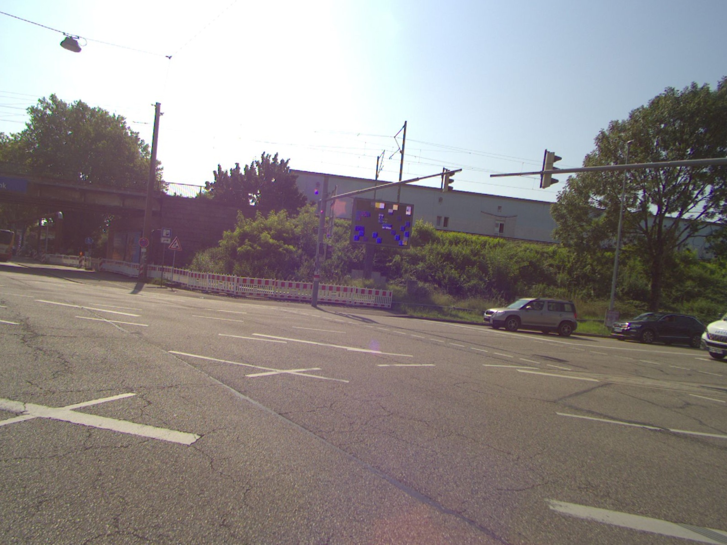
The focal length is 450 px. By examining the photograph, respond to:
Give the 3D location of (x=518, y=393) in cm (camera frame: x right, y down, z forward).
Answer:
(256, 192, 751)

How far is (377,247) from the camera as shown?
3155cm

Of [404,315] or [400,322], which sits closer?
[400,322]

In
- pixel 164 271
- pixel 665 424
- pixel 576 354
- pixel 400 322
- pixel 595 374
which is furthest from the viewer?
pixel 164 271

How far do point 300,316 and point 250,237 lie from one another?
14.9 meters

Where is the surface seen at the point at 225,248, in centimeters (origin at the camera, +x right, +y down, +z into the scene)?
(-899, -152, 2867)

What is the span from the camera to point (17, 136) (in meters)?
64.5

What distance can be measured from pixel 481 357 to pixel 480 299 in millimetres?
17990

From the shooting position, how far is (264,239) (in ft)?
93.8

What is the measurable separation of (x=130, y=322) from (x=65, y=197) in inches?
1204

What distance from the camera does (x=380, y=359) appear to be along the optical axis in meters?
9.27

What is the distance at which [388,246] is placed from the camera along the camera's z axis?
1144 inches

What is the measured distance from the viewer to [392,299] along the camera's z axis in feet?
83.6

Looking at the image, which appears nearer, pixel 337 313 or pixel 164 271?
pixel 337 313

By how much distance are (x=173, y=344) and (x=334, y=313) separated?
13.0 metres

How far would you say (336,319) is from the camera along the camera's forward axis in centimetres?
1688

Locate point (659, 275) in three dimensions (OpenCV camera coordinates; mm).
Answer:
(16849, 183, 26608)

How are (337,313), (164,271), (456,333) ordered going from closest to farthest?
(456,333)
(337,313)
(164,271)

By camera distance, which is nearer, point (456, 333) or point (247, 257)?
point (456, 333)

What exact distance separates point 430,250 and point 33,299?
25.5 m

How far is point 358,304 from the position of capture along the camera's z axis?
81.3 feet

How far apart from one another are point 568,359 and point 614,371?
4.17 feet

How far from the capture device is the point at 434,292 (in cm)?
2785
